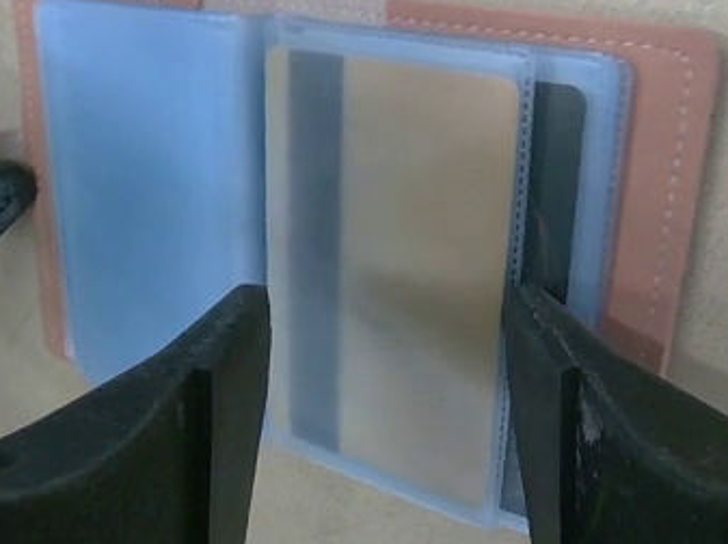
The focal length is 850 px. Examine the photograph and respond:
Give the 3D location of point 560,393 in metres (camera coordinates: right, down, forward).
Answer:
(0.023, 0.014, 0.102)

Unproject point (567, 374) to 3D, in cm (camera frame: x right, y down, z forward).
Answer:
(2.4, 1.2, 10.1)

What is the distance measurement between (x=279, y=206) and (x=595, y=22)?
0.240 feet

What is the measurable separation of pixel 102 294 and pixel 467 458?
3.83 inches

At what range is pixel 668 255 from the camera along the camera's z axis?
5.79 inches

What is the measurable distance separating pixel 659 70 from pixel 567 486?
0.074m

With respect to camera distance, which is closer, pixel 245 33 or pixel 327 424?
pixel 245 33

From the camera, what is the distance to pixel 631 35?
13.7cm

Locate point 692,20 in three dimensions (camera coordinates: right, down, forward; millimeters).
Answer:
(53, -40, 132)

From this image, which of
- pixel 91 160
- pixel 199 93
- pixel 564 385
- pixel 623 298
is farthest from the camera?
pixel 91 160

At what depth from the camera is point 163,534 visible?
84 millimetres

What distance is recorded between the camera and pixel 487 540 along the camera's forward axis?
0.189 m

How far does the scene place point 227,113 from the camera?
6.79 inches

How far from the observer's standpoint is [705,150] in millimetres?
138

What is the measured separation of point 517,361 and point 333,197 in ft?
0.171

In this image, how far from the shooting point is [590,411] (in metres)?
0.090

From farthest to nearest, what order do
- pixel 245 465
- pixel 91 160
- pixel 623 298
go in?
1. pixel 91 160
2. pixel 623 298
3. pixel 245 465

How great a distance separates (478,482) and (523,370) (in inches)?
2.16

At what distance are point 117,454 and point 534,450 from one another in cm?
6.5

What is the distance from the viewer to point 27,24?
20.4 cm

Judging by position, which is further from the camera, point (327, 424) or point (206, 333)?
point (327, 424)

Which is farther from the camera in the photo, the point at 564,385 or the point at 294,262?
the point at 294,262

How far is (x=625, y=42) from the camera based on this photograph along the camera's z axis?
0.453 feet
